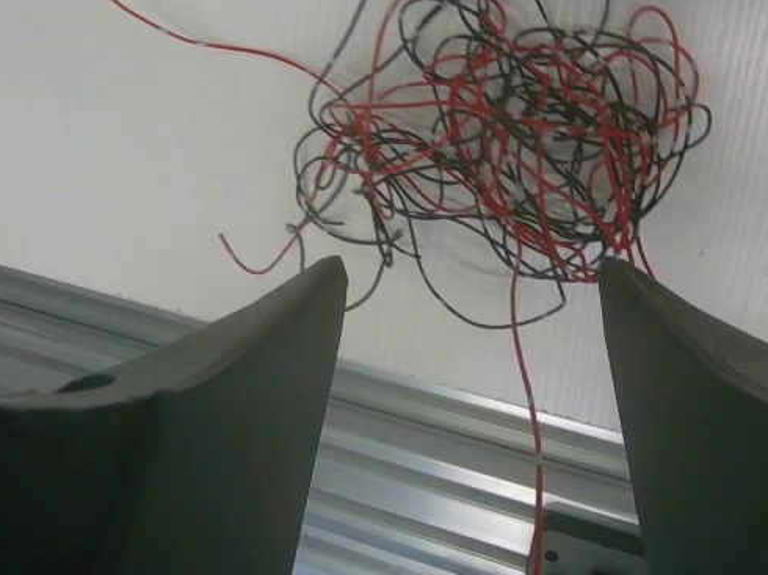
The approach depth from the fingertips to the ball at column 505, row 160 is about 3.5 inches.
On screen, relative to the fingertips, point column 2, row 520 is lower.
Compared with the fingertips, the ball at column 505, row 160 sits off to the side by 0.5 inches right.
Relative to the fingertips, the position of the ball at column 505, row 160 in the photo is higher.
